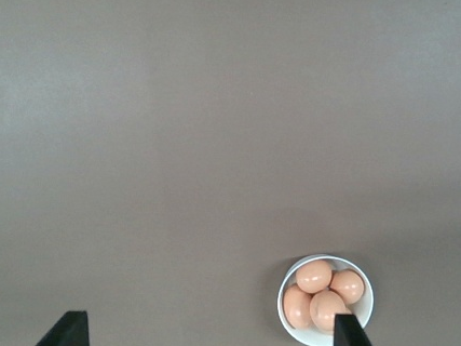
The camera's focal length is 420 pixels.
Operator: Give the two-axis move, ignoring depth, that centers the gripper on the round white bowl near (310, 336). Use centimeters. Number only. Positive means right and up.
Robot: [9.8, -18.6]
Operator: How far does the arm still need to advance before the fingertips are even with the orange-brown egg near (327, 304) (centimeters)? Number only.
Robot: 30.2
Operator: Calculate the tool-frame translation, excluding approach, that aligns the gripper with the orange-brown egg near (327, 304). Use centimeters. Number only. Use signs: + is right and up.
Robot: [11.2, -13.0]
